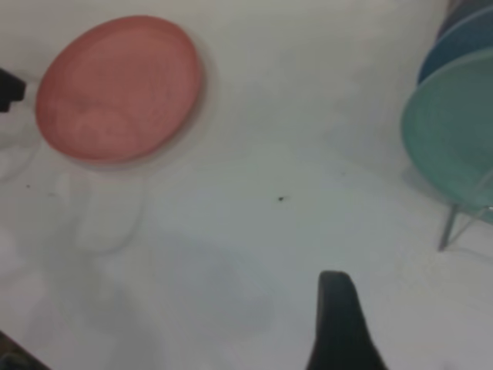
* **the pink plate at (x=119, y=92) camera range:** 569 mm.
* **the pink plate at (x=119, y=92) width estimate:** 205 mm.
